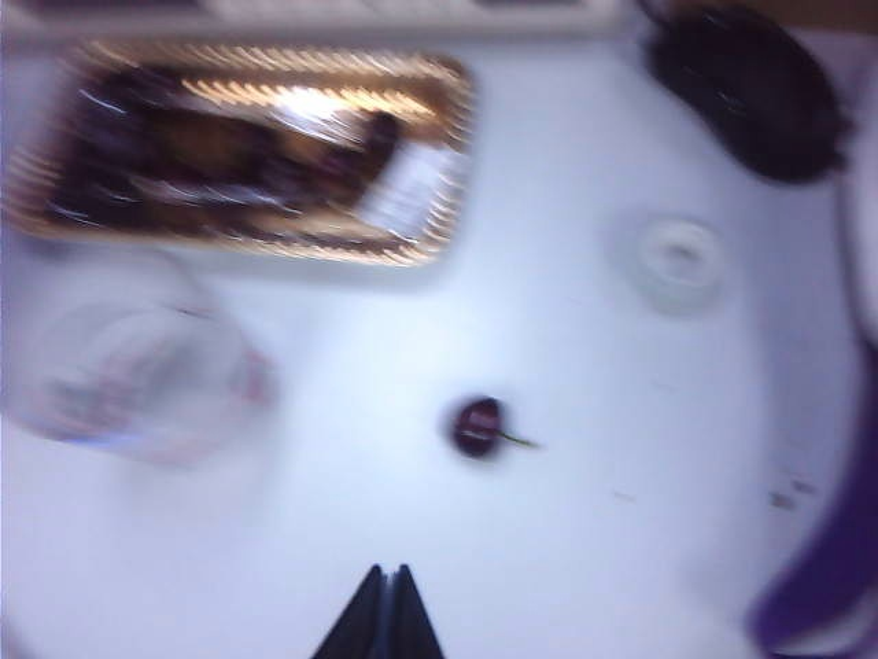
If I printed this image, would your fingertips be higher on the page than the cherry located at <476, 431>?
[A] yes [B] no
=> [B]
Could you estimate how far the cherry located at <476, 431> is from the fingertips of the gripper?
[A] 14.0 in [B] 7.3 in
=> [B]
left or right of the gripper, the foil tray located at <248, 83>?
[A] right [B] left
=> [B]
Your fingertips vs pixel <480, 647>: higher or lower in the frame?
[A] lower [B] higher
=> [B]
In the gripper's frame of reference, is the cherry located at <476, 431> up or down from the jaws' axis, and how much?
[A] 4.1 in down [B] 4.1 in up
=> [A]
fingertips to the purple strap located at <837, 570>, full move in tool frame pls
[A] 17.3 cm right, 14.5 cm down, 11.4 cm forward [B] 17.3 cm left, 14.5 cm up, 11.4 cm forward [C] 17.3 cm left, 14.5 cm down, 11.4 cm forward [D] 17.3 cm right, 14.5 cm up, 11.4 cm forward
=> [A]
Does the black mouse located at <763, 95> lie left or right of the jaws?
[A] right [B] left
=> [A]
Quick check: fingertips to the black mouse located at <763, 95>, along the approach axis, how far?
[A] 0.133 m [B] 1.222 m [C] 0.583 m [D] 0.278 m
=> [D]
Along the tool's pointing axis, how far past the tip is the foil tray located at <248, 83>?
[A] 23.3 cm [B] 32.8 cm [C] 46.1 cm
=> [B]
